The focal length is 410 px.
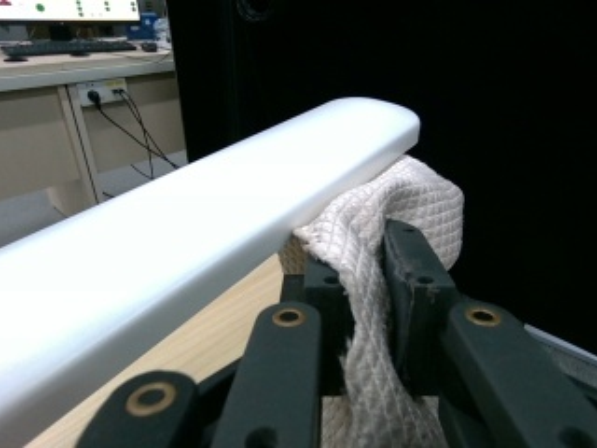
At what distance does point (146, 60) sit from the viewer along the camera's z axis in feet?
5.049

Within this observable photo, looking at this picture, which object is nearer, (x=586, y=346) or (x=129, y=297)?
(x=129, y=297)

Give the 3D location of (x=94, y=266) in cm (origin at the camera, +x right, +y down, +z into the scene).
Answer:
(-3.8, 0.8, 7.8)

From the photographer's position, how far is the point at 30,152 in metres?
1.433

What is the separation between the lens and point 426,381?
0.263ft

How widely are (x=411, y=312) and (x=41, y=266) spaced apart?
0.230 feet

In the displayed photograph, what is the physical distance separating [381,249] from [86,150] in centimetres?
166.9

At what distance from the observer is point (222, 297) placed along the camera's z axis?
20.92 inches

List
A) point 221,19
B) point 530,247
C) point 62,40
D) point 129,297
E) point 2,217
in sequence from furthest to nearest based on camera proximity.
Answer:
point 2,217
point 62,40
point 221,19
point 530,247
point 129,297

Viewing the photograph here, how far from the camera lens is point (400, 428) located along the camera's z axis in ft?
0.250

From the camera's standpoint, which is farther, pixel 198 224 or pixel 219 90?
pixel 219 90

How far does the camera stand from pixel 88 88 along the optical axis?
145.5 cm

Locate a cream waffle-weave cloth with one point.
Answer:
[400,215]

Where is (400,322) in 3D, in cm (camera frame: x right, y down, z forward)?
(2.1, 2.1, 8.3)

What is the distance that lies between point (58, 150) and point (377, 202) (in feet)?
5.430

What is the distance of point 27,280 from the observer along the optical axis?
0.075 m

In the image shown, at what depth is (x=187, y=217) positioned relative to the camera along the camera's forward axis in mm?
89

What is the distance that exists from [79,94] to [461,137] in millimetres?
1277
